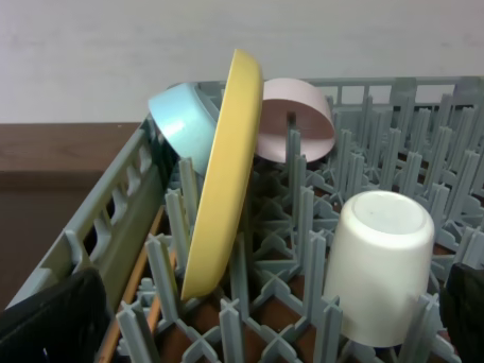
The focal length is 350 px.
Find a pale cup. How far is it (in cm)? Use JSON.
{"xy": [377, 262], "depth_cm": 20.3}
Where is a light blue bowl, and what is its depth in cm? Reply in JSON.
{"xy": [180, 115], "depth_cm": 34.5}
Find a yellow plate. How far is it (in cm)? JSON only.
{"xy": [223, 172], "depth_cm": 18.2}
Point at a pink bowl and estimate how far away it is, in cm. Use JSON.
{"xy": [296, 119], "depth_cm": 39.7}
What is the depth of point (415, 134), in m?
0.502
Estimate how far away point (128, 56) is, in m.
0.562
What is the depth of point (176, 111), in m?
0.346
